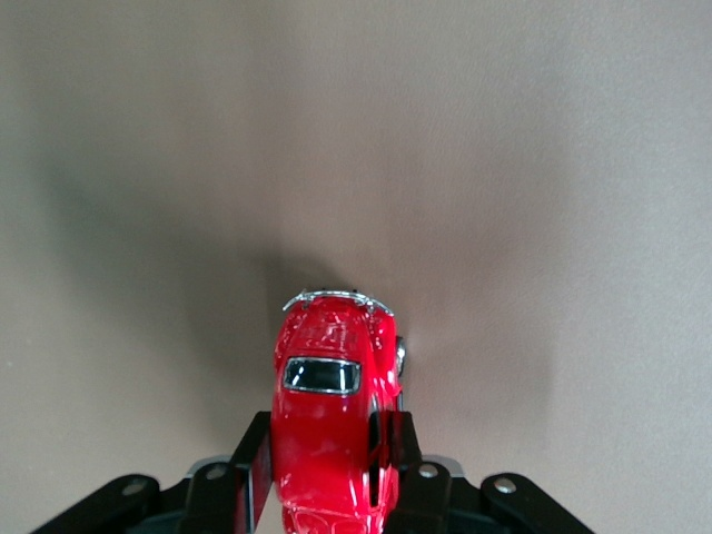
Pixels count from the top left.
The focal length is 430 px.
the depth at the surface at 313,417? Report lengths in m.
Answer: 0.130m.
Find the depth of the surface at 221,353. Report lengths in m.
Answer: 0.186m.
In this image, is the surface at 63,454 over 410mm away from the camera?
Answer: Nope.
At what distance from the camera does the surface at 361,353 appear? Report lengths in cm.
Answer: 13.2cm.
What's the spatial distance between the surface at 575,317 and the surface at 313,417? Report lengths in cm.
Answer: 9.2cm.
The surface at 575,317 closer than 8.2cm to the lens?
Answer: Nope.
